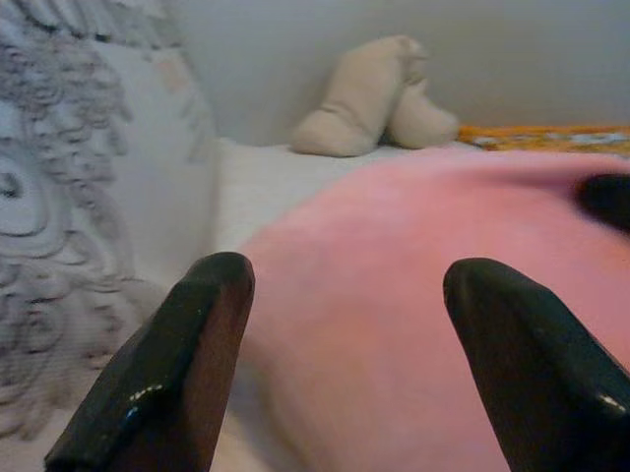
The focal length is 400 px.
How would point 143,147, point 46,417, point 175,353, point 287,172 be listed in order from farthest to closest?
point 287,172 > point 143,147 > point 46,417 > point 175,353

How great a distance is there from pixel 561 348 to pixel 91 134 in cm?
25.4

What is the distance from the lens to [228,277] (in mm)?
84

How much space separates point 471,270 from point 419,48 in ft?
3.651

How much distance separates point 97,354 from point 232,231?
413 mm

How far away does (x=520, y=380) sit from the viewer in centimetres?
7.0

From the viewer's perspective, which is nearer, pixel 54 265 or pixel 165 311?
pixel 165 311

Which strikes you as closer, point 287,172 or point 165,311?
point 165,311

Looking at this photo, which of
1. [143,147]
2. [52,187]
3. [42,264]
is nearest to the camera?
[42,264]

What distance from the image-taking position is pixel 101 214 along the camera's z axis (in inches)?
8.16

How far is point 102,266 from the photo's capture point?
0.188 m

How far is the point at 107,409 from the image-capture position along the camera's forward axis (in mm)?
57

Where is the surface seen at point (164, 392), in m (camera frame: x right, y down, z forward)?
(-0.022, 0.023, 0.057)

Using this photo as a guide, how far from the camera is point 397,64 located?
1.042 m

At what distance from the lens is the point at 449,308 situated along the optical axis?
103 mm

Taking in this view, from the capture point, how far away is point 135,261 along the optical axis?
0.722 ft

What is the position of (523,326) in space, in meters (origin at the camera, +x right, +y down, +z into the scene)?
(0.036, 0.016, 0.070)

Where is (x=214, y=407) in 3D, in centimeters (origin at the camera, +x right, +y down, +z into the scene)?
(-1.9, 3.1, 7.2)

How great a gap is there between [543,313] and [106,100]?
29.3 cm

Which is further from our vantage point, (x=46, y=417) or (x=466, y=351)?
(x=46, y=417)

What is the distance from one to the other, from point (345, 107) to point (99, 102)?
0.846m

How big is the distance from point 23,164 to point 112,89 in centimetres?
14.7

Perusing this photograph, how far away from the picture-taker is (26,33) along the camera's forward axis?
20.9 cm
